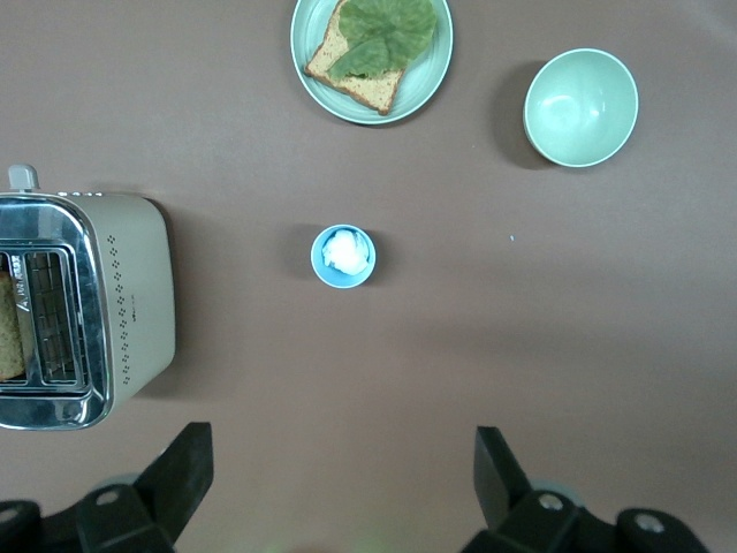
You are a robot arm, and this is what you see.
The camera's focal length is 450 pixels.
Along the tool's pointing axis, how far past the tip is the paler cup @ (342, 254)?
16.7 in in the pointing direction.
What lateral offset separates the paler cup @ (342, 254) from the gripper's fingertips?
It comes to 1.1 in left.
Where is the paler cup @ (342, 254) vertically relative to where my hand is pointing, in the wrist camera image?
2.4 in up in the wrist view.
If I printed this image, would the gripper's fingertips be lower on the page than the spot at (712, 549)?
No.
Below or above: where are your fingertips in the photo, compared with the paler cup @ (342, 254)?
The fingertips appear below the paler cup @ (342, 254) in the photo.
